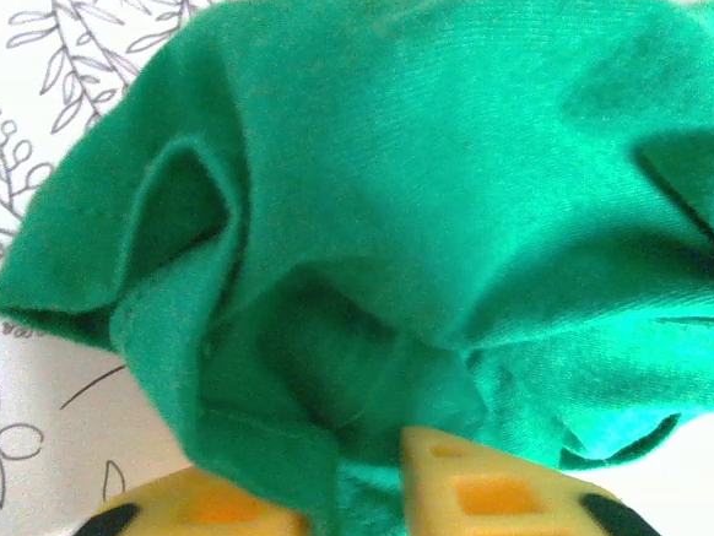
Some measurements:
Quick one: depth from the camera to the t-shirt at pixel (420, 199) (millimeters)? 69 mm.
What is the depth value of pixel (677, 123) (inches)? 2.8 in.
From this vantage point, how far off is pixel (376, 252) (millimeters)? 71 mm.
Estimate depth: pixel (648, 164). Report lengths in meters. 0.076 m.
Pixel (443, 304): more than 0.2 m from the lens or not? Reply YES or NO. NO.
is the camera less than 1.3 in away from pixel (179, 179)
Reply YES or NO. NO.
